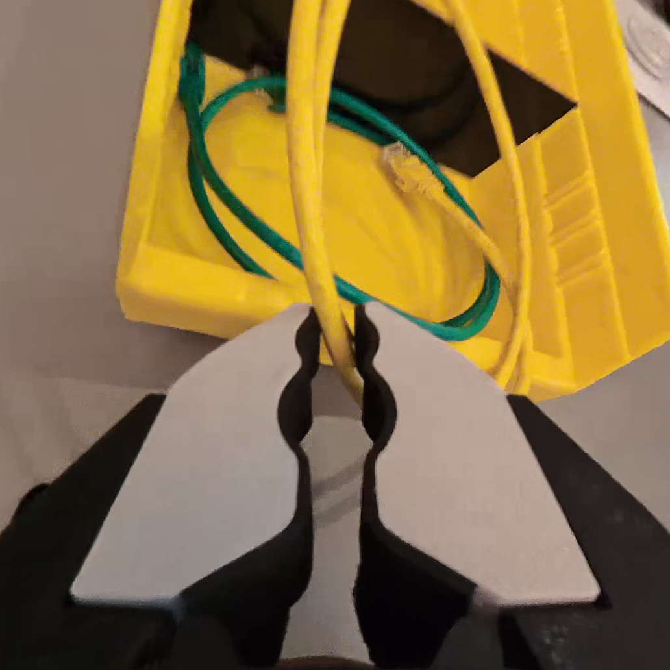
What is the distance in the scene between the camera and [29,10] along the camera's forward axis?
0.228 meters

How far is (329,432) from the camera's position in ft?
0.753

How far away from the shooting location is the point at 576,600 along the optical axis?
0.061 m

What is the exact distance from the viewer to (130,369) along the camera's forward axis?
0.198 metres

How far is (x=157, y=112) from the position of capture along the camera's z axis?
0.124 metres

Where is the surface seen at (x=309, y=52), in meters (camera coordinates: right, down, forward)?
(-0.005, -0.058, 0.110)

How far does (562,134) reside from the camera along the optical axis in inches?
11.01

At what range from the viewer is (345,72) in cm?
26.8

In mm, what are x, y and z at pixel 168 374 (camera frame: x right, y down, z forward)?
(-65, 16, 204)

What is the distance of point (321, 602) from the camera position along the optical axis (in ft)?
0.662

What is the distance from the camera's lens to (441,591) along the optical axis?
0.065 metres

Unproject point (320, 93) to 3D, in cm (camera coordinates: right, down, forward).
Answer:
(-0.3, -5.2, 11.4)
